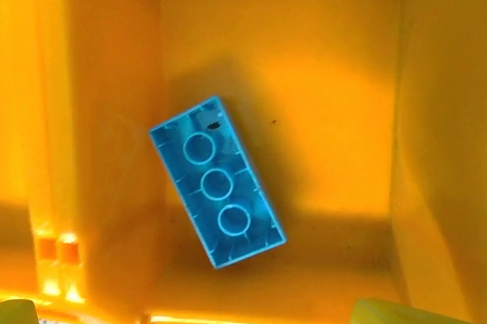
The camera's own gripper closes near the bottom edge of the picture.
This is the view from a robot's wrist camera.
(1) From the tips of the fingers, how far forward along the approach axis is the blue brick @ (216, 181)?
Solution: 0.073 m
(2) Sideways adjustment for the blue brick @ (216, 181)?
Solution: right: 0.010 m
